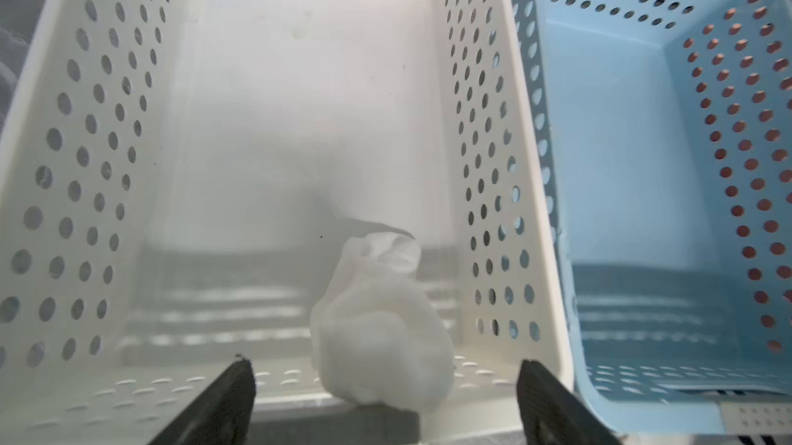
In normalised coordinates running from -1 at the left edge to +1 at the right edge, is the blue basket @ <711, 196>'s horizontal coordinate positive or negative?
=> positive
Swinging the camera right or left: which one points it more away from the white basket @ <270, 99>?
=> right
